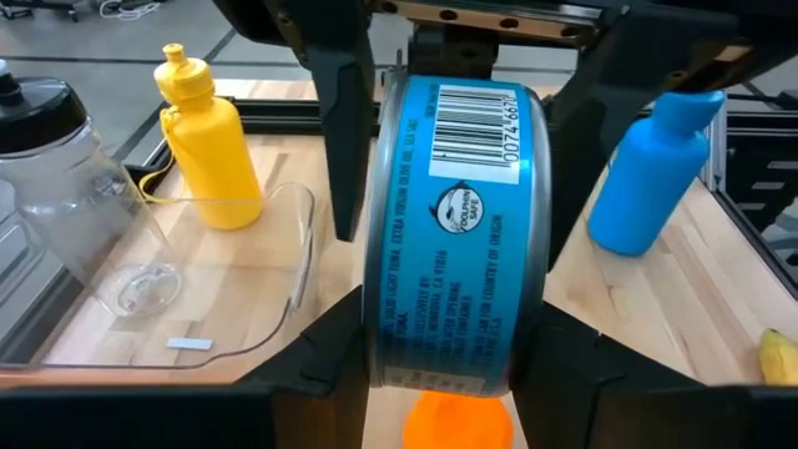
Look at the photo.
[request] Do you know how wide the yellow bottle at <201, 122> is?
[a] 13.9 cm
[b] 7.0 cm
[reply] [b] 7.0 cm
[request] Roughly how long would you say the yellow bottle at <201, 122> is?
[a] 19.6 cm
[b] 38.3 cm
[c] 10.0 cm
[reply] [a] 19.6 cm
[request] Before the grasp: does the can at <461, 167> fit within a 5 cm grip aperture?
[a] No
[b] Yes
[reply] [b] Yes
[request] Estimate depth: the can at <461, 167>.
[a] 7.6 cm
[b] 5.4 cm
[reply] [a] 7.6 cm
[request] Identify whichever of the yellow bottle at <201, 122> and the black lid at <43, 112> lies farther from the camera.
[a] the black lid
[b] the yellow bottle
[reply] [b] the yellow bottle
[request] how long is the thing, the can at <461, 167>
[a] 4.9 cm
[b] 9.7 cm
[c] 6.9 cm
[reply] [c] 6.9 cm
